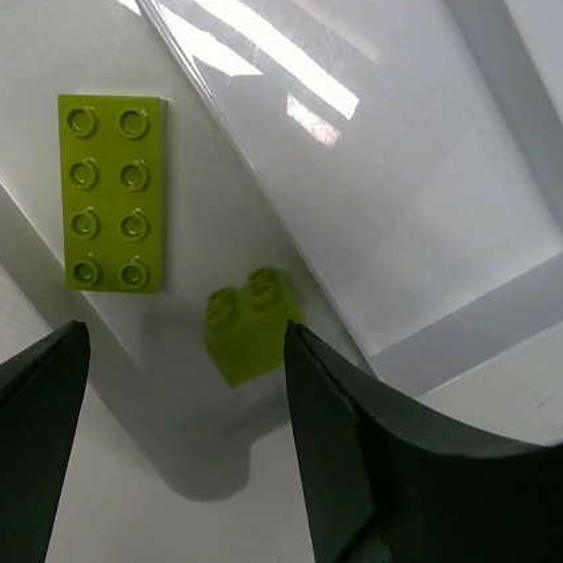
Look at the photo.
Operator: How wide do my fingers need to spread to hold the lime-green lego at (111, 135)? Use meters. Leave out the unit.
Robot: 0.033
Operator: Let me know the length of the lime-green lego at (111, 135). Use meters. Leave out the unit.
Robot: 0.062
